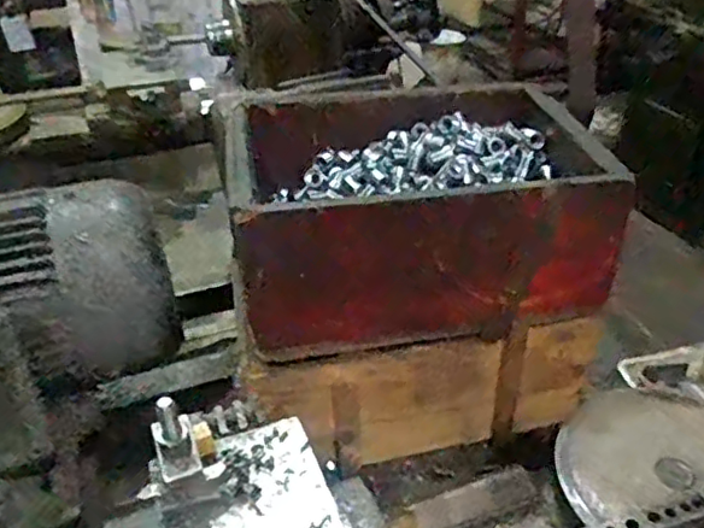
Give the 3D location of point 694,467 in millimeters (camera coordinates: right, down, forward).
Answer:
(283, 168, 560)

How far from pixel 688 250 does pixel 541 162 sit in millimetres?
1860

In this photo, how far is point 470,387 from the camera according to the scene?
710mm

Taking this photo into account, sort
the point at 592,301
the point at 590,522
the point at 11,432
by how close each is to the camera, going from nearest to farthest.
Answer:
1. the point at 590,522
2. the point at 11,432
3. the point at 592,301

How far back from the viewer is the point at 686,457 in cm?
56.7

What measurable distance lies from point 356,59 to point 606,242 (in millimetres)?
854

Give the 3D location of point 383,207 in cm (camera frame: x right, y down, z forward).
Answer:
(2.8, -4.7, 59.6)

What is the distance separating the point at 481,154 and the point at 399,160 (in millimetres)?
89

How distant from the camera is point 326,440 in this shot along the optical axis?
69.1 cm

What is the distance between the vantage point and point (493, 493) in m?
0.568

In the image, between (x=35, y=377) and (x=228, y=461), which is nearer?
(x=228, y=461)

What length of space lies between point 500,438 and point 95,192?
485mm

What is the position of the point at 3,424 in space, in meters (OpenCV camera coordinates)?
(-0.276, 0.128, 0.581)

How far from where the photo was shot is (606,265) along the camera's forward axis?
66.1 centimetres

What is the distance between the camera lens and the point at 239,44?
1264 mm

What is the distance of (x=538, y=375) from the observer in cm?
71.6

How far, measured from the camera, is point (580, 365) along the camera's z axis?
0.722 m

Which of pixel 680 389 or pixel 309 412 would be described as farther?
pixel 680 389

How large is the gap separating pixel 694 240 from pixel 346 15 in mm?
1555

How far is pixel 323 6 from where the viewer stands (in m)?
1.324

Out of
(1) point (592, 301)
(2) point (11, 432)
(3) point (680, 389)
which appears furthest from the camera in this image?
(3) point (680, 389)

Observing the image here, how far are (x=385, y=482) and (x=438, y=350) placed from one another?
6.37 inches
